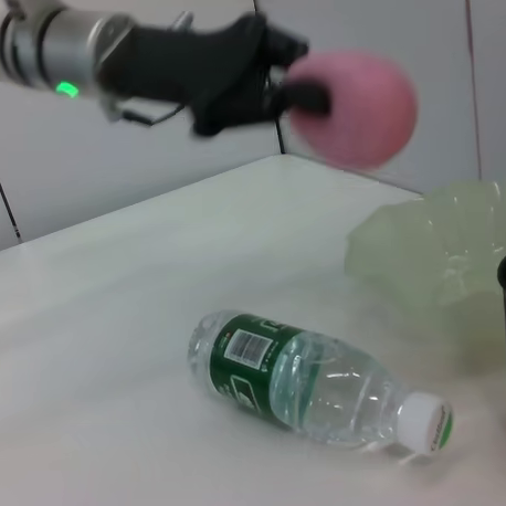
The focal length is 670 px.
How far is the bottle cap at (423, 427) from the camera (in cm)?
35.2
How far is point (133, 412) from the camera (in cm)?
49.6
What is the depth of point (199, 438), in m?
0.452
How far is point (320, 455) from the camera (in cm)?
40.9
